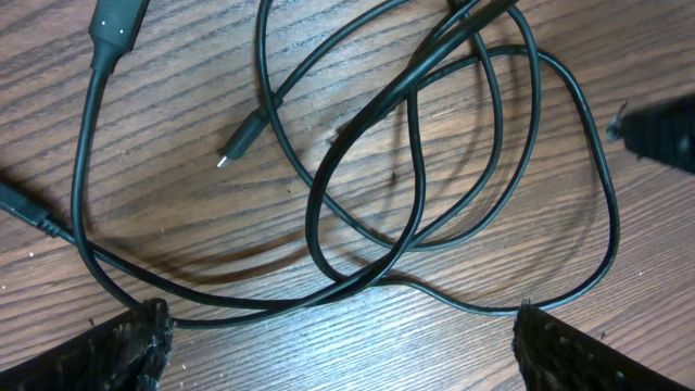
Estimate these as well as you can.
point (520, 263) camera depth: 21.1 centimeters.
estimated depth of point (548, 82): 18.8 centimeters.
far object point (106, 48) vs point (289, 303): Point (289, 303).
